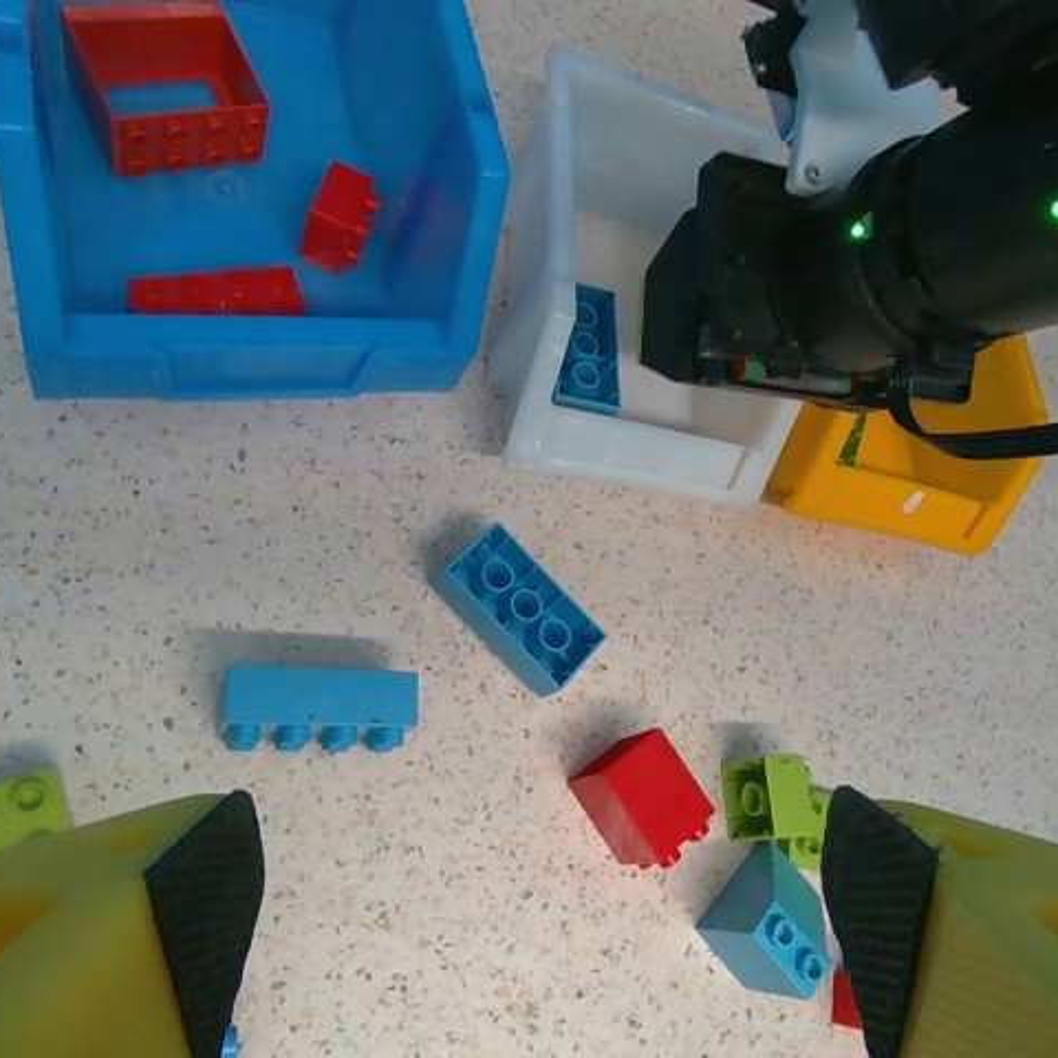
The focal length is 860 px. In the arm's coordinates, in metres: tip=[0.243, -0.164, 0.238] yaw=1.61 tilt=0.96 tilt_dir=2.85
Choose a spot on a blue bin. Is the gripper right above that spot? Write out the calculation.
Blue bin: at (247, 353)
Where the gripper would land: (267, 879)
Gap right in the image ≈ -0.035 m
Gap up in the image ≈ 0.166 m
Image right, in the arm's axes = (cos(yaw), sin(yaw)) = (cos(1.61), sin(1.61)) = (-0.039, 0.999)
Image up, in the arm's axes = (-sin(yaw), cos(yaw)) = (-0.999, -0.039)
Move = gap right * image right + gap up * image up = -0.035 * (-0.039, 0.999) + 0.166 * (-0.999, -0.039) = (-0.164, -0.041) m
Target = tip + move = (0.243, -0.164) + (-0.164, -0.041) = (0.079, -0.205) m
Distance to move = sqrt((-0.164)^2 + (-0.041)^2) = 0.169 m
Lined up (within 0.02 m)? 0.169 >= 0.02, so no
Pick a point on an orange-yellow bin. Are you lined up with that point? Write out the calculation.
Orange-yellow bin: at (931, 497)
Where the gripper would land: (267, 879)
Gap right in the image ≈ 0.282 m
Gap up in the image ≈ 0.174 m
Image right, in the arm's axes = (cos(yaw), sin(yaw)) = (cos(1.61), sin(1.61)) = (-0.039, 0.999)
Image up, in the arm's axes = (-sin(yaw), cos(yaw)) = (-0.999, -0.039)
Move = gap right * image right + gap up * image up = 0.282 * (-0.039, 0.999) + 0.174 * (-0.999, -0.039) = (-0.185, 0.275) m
Target = tip + move = (0.243, -0.164) + (-0.185, 0.275) = (0.058, 0.111) m
Distance to move = sqrt((-0.185)^2 + 0.275^2) = 0.331 m
Lined up (within 0.02 m)? 0.331 >= 0.02, so no
